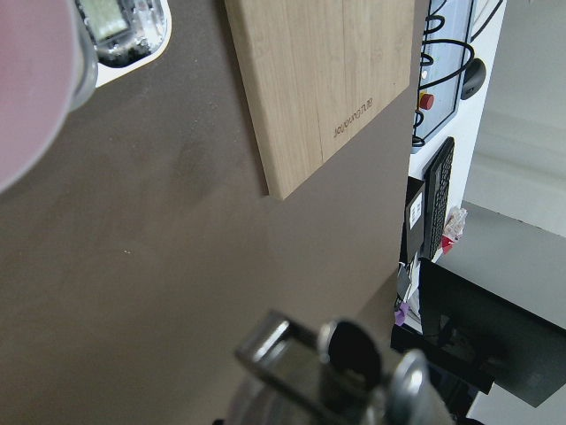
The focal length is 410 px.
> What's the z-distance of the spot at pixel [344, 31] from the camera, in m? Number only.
0.352
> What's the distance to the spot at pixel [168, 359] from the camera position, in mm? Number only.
366
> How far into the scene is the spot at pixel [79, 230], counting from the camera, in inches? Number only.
9.9
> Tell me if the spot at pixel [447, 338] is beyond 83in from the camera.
No.
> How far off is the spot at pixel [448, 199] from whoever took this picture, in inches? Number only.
53.1
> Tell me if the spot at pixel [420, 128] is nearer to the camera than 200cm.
Yes.
